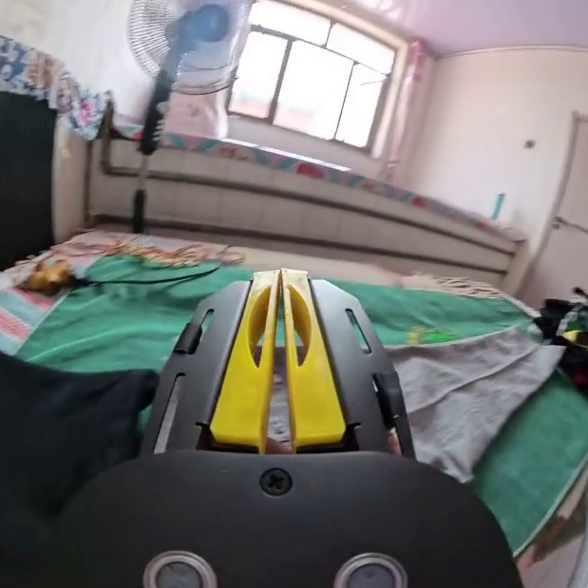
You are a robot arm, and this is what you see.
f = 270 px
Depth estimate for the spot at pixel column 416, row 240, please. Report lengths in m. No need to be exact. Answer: 2.04 m.
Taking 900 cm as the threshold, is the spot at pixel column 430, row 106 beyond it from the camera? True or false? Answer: False
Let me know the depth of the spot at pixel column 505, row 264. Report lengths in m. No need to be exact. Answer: Looks like 2.66 m.
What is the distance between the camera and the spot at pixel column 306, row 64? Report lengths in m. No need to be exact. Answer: Its depth is about 3.01 m.
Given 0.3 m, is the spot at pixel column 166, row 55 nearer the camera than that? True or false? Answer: False
